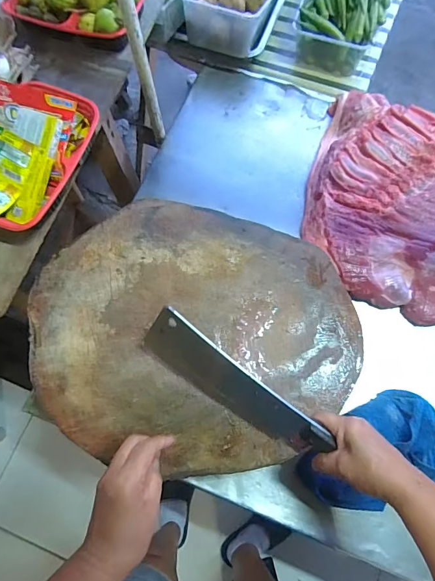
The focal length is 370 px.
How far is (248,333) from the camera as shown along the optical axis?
53.1 centimetres

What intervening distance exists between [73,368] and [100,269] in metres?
0.148

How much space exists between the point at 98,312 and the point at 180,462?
0.775 ft

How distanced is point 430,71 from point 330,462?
6.825ft

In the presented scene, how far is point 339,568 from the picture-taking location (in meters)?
1.073

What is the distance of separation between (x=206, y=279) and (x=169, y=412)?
196 millimetres

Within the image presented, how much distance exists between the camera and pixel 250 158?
72.1 centimetres

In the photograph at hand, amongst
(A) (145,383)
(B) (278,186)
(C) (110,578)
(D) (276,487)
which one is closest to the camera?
(C) (110,578)

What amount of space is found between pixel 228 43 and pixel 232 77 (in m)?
0.059

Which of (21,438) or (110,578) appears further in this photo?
(21,438)

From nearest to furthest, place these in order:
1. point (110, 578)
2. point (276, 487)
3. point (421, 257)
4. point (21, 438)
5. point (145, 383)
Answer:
point (110, 578)
point (145, 383)
point (276, 487)
point (421, 257)
point (21, 438)

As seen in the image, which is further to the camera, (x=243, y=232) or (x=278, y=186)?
(x=278, y=186)

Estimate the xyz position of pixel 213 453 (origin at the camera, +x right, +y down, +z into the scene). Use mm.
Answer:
(-4, 216, 483)

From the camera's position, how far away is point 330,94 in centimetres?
75.1

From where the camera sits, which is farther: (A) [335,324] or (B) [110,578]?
(A) [335,324]

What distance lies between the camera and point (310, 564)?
108.1 centimetres

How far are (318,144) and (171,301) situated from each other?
0.429 m

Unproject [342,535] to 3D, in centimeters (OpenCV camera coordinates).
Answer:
(18.7, 36.6, 53.8)

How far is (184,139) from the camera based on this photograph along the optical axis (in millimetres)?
737

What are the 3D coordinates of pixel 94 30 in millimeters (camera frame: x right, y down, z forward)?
(-190, -400, 598)

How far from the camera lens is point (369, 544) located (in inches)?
20.89

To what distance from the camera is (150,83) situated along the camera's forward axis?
622mm

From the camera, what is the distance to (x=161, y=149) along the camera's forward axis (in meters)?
0.740
